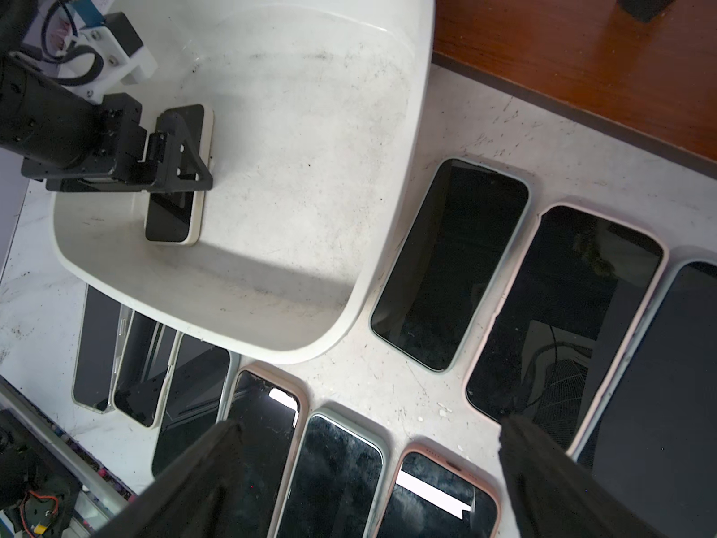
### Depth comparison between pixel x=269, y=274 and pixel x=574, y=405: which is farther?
pixel x=269, y=274

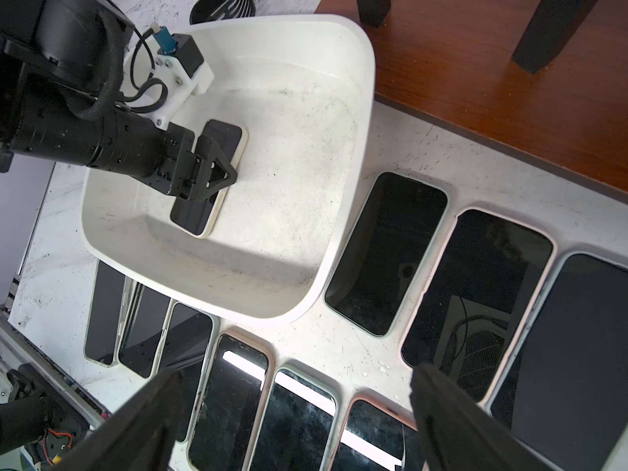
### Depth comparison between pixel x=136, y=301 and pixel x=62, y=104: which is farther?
pixel x=136, y=301

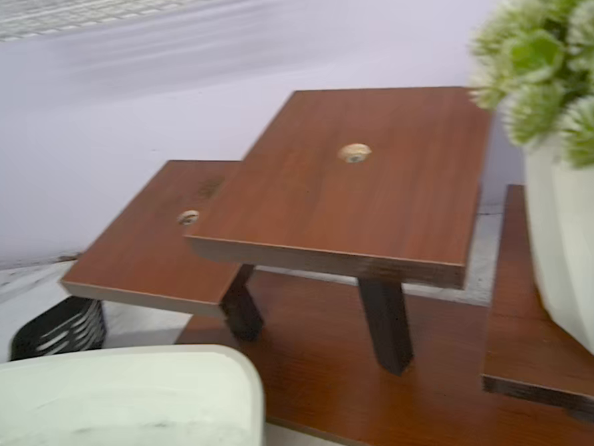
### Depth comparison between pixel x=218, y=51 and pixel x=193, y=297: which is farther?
pixel x=218, y=51

